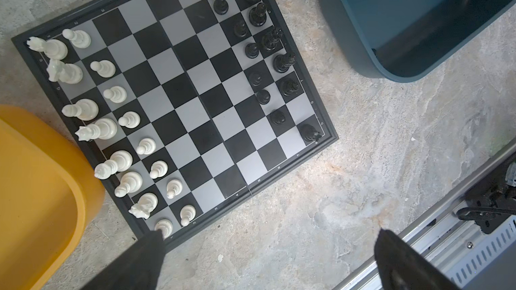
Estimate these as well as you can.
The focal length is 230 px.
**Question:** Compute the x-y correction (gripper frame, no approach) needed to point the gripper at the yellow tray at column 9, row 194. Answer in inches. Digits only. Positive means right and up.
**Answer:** -10.5, -3.4

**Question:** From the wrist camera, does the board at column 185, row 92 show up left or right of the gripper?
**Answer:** left

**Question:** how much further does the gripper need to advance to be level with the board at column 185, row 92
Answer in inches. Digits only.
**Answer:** 6.6

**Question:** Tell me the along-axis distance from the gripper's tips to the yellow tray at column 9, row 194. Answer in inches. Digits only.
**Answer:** 4.5

